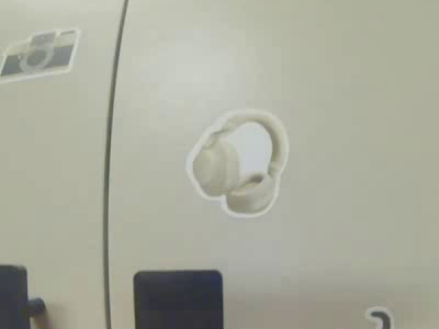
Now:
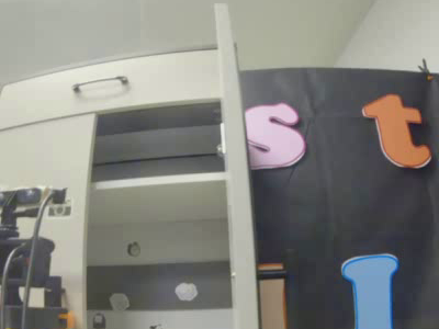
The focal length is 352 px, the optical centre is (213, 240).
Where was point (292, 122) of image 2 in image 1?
hidden
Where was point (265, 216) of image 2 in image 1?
hidden
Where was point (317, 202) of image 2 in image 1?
hidden
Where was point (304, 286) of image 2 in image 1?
hidden
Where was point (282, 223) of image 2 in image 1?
hidden
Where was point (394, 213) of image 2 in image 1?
out of view
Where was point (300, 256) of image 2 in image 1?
hidden
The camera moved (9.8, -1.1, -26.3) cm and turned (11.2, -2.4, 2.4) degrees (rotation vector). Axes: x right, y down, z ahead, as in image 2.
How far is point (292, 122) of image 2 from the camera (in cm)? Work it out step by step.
In image 1: hidden, so can't triangulate
Depth by eye ≈ 87.5 cm
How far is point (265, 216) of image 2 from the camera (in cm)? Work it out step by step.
In image 1: hidden, so can't triangulate
Depth by eye ≈ 81.5 cm
